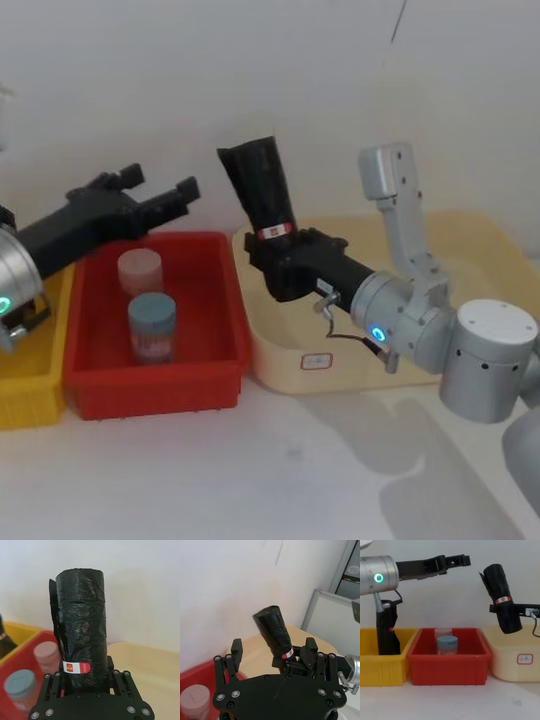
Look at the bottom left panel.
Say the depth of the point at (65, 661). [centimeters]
The point at (65, 661) sits about 13.5 centimeters away.
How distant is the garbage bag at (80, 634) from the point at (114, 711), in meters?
Looks like 0.062 meters.
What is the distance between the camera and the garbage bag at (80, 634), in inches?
Its depth is about 4.9 inches.
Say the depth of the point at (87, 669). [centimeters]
12.8 centimeters, roughly.
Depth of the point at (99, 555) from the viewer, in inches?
Close to 9.9 inches.
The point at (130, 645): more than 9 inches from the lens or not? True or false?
True
